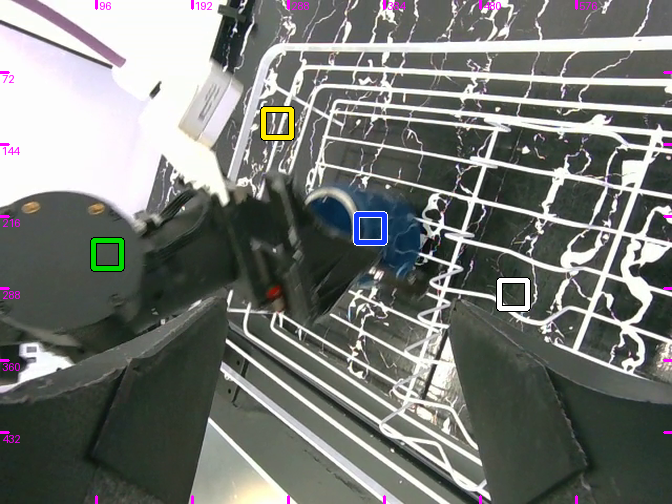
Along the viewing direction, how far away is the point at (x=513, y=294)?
34.2 cm
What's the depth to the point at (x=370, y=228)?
31.8 cm
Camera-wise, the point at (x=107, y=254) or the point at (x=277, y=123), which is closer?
the point at (x=107, y=254)
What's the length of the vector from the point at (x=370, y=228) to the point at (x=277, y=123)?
29.2 cm
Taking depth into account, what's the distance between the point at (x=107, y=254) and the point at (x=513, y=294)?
29.7 cm
